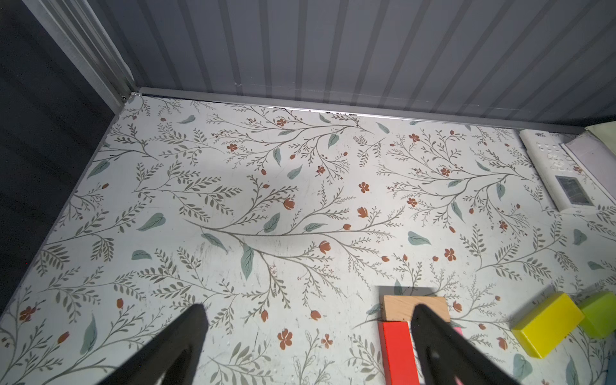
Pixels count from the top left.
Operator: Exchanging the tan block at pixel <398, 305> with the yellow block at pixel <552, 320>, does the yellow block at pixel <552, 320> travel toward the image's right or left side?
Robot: left
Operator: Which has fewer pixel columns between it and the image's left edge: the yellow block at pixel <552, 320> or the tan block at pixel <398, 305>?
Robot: the tan block
